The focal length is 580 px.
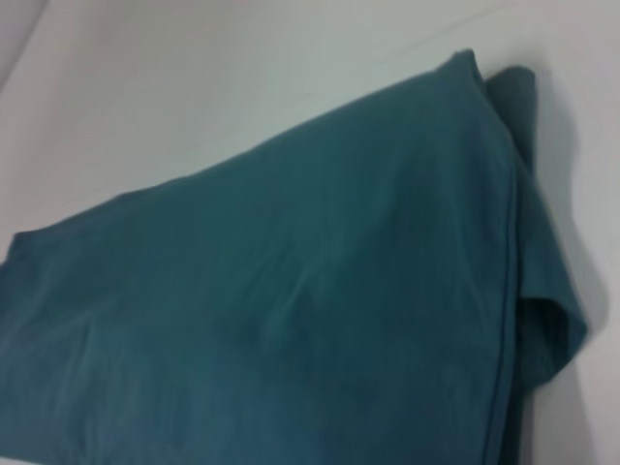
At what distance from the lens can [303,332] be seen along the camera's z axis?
0.298 meters

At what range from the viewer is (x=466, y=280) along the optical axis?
0.259 metres

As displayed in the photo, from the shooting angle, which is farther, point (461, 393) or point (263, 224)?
point (263, 224)

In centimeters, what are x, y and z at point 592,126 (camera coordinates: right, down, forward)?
(12.4, -4.9, 26.6)

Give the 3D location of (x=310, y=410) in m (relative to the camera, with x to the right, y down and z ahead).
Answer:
(-0.002, 0.081, 0.273)

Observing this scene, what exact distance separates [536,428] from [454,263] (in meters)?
0.078

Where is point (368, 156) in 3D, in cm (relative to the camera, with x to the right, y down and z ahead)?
(3.0, -4.5, 33.5)

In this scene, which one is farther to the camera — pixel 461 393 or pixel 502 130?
pixel 502 130

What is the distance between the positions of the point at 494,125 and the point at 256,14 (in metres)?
0.326

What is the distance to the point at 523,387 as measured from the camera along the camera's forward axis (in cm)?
22.9

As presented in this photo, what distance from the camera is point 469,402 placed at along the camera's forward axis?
0.233 m

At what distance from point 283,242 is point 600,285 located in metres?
0.174

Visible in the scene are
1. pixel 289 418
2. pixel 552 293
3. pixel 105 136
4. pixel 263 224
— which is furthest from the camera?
pixel 105 136

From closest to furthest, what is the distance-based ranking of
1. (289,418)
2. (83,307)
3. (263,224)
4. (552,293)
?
(552,293)
(289,418)
(263,224)
(83,307)

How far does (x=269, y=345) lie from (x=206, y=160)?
205mm

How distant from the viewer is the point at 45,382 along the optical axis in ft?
1.410

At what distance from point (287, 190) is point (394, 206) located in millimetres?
88

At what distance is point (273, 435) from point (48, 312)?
0.912 ft

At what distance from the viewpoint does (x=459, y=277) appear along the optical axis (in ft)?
0.859

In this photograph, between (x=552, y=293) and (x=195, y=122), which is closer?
(x=552, y=293)

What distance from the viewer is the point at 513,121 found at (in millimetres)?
294

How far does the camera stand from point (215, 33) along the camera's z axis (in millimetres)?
576

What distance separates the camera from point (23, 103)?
0.880m
